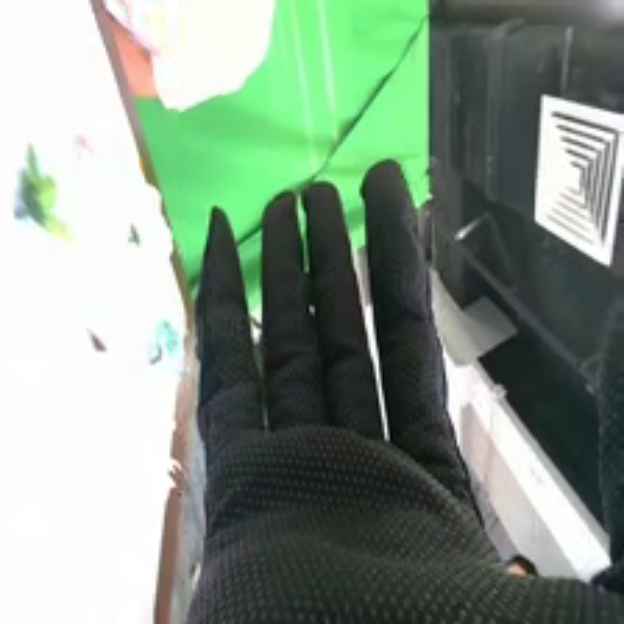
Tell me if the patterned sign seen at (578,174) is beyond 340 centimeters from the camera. no
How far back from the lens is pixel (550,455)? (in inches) ~99.9 inches
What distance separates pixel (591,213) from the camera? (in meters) ~1.749 meters
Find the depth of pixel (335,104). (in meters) ~1.221 meters
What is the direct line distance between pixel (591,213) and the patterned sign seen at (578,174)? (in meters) ~0.143 meters
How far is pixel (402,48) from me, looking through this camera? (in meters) ~1.288 meters
